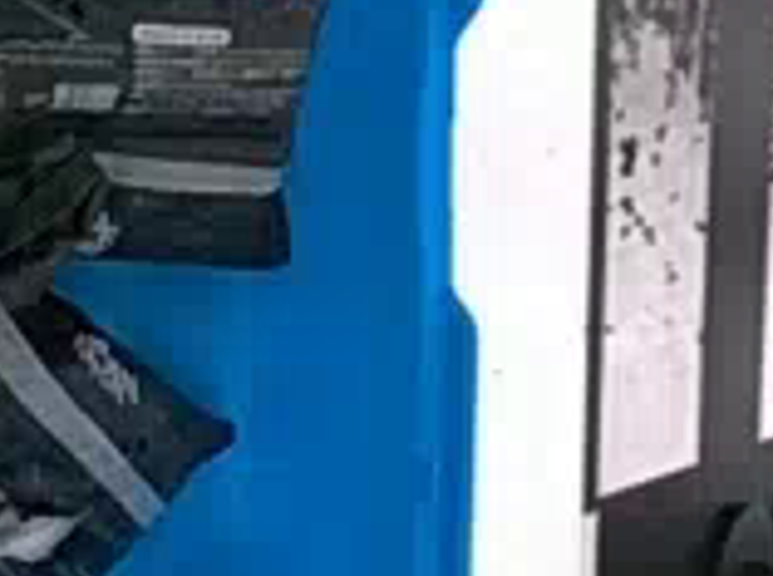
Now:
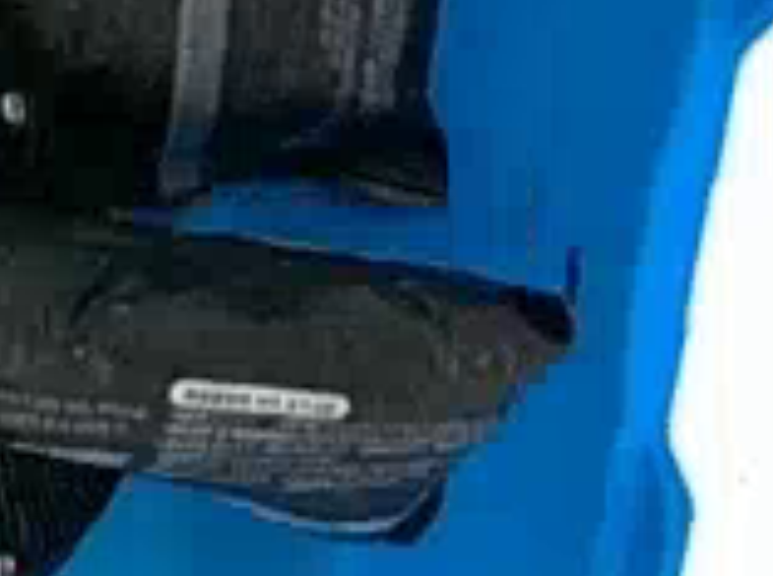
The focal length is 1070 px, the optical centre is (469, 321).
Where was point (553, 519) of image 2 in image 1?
[390, 348]
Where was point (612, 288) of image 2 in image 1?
[404, 184]
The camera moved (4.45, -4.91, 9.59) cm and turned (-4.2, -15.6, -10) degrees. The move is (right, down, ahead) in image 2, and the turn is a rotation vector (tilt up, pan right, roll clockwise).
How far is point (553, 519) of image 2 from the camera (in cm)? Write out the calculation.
In image 1: (390, 348)
Lens distortion: small
With the camera's turn undone = (390, 348) rotated by (4.2, 15.6, 10) degrees = (686, 281)
Parallax in y = 281 − 519 = -238 px
Pixels from centre = 281 − 321 = -40 px
Depth = (focal length × move down − pixels from centre × move ahead) / parallax = (1070 × (-4.91) − (-40) × 9.59) / (-238) = (-5253.7 − (-383.6)) / (-238) = -4870.1 / (-238) = 20.5 cm
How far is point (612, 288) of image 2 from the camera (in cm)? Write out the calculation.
In image 1: (404, 184)
Lens distortion: small
With the camera's turn undone = (404, 184) rotated by (4.2, 15.6, 10) degrees = (732, 115)
Parallax in y = 115 − 288 = -173 px
Pixels from centre = 115 − 321 = -206 px
Depth = (focal length × move down − pixels from centre × move ahead) / parallax = (1070 × (-4.91) − (-206) × 9.59) / (-173) = (-5253.7 − (-1975.54)) / (-173) = -3278.16 / (-173) = 18.9 cm
